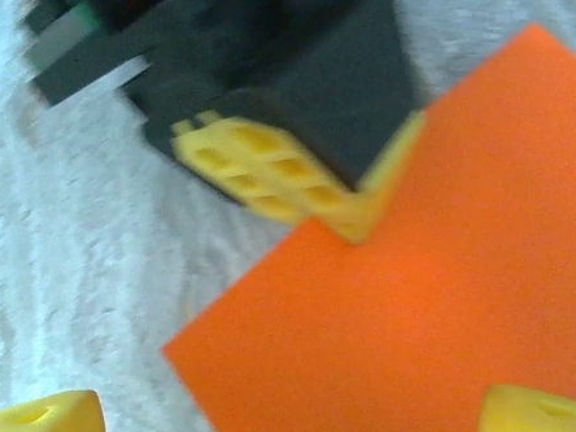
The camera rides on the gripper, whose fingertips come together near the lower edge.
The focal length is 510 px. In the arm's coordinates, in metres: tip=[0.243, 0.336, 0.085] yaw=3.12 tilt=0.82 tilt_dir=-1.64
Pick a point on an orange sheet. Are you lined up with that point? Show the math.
Orange sheet: pixel (540, 226)
Spot straight below the gripper: (281, 416)
Error right in the picture ~ 0.091 m
Error up in the picture ~ 0.060 m
Picture right, in the arm's axes = (cos(yaw), sin(yaw)) = (cos(3.12), sin(3.12)) = (-1.000, 0.022)
Picture up, in the arm's axes = (-sin(yaw), cos(yaw)) = (-0.022, -1.000)
Move = error right * picture right + error up * picture up = 0.091 * (-1.000, 0.022) + 0.060 * (-0.022, -1.000) = (-0.092, -0.058) m
Target = tip + move = (0.243, 0.336) + (-0.092, -0.058) = (0.151, 0.278) m
Length of the move = sqrt((-0.092)**2 + (-0.058)**2) = 0.109 m
Lined up (within 0.02 m)? 0.109 >= 0.02, so no
